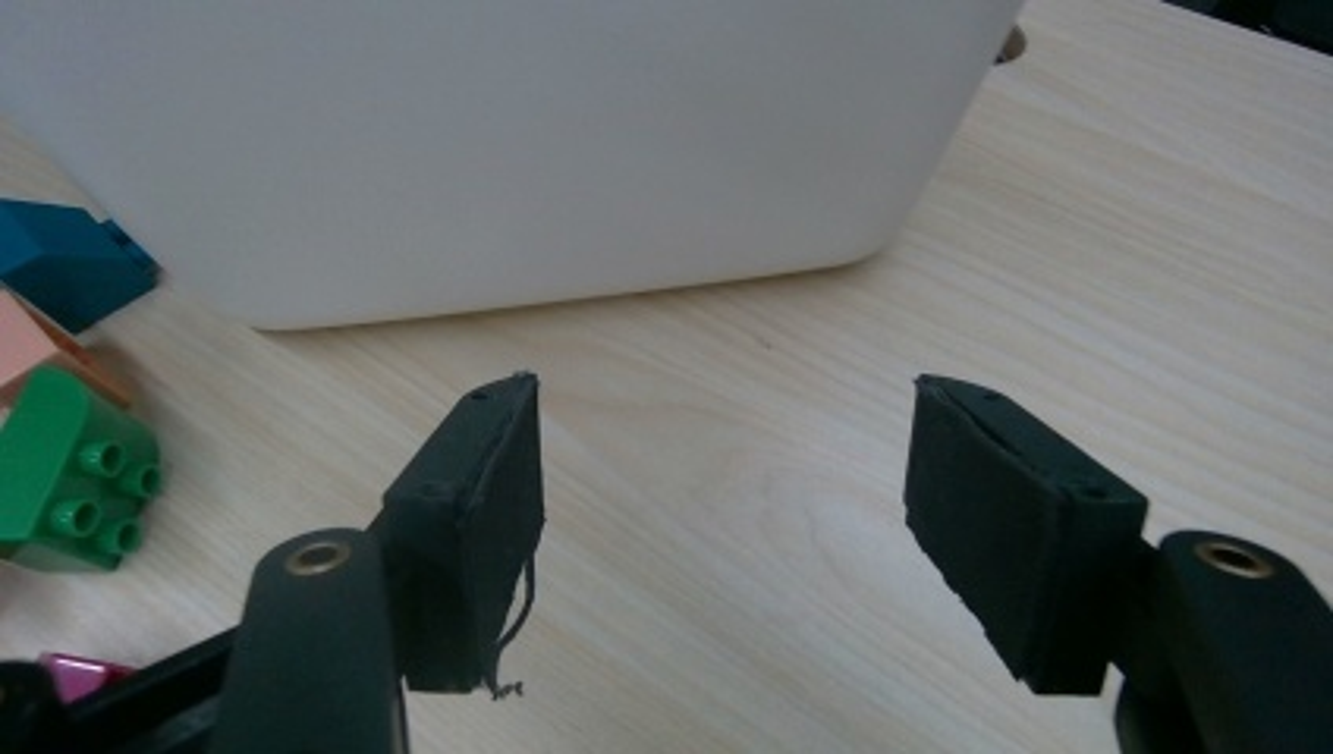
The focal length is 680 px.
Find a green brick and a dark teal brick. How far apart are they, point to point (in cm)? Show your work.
Green brick: at (61, 472), depth: about 16.8 cm
Dark teal brick: at (61, 262), depth: about 21.0 cm
Gap across the image: about 7.0 cm
Depth gap = 21.0 - 16.8 = 4.2 cm
Total distance = sqrt(gap across the image^2 + depth gap^2) = sqrt(7.0^2 + 4.2^2) = 8.2 cm
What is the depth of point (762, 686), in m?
0.178
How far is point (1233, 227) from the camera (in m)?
0.269
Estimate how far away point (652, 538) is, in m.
0.197
